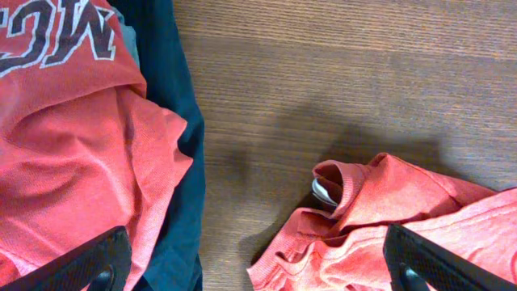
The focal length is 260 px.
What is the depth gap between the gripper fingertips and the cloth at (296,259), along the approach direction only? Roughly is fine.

Approximately 8cm.

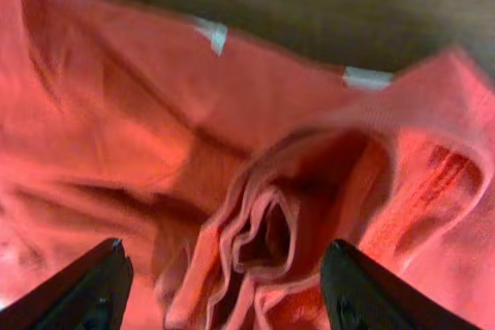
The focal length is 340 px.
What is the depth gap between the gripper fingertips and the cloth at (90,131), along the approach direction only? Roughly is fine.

Approximately 6cm.

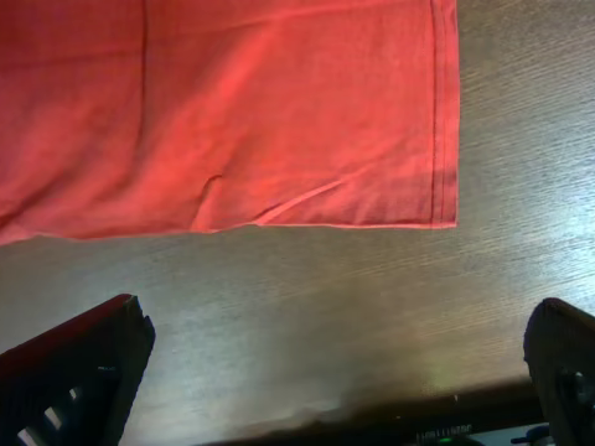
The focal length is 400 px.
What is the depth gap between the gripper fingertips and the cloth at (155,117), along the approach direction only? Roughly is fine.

Approximately 20cm.

